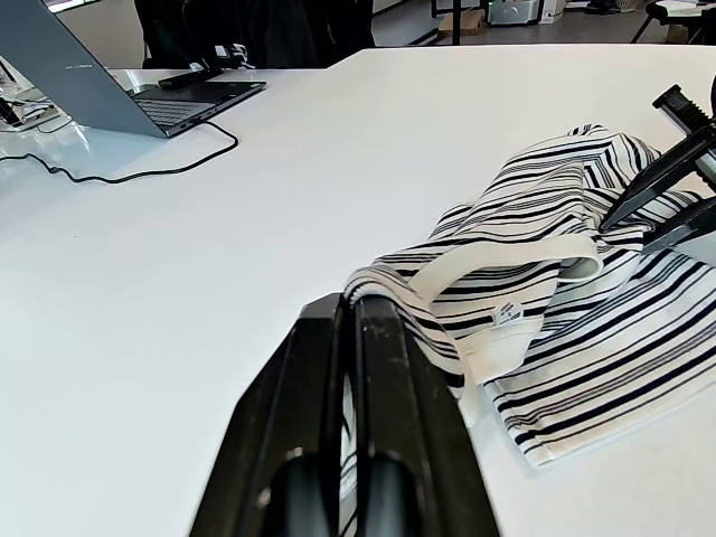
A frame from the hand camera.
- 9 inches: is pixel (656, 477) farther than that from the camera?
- No.
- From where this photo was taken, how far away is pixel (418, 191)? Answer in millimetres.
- 358 millimetres.
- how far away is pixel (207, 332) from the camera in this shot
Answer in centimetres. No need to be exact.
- 26 centimetres.
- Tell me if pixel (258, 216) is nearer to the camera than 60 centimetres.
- Yes.
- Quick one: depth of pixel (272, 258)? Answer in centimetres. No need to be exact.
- 31 centimetres.
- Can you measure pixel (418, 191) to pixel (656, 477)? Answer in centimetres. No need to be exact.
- 29 centimetres.
